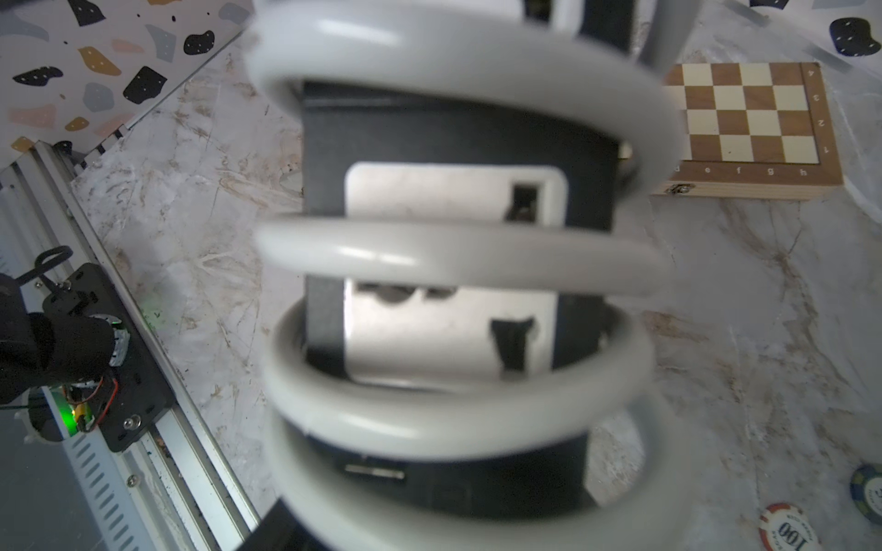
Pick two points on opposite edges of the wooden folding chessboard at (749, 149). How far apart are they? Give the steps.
Physical span ~ 12.4 cm
Edges: (749, 63), (749, 197)
Span in the image = 197 - 63 = 134 px
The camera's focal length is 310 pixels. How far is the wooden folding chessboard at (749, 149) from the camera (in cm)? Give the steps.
Distance = focal length * physical span / span in the image = 310 * 12.4 / 134 = 28.7 cm
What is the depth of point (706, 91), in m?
0.296
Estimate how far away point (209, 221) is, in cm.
36.4
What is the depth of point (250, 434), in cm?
30.4
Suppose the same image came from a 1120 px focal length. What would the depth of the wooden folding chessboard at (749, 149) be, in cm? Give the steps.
Distance = focal length * physical span / span in the image = 1120 * 12.4 / 134 = 103.6 cm
